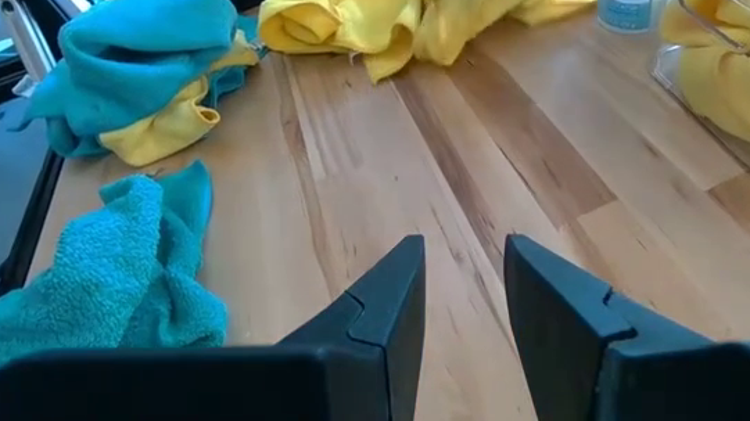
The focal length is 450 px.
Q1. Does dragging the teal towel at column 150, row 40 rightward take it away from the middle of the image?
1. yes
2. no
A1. 2

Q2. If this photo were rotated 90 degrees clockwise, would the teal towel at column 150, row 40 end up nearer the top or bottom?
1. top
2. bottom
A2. 1

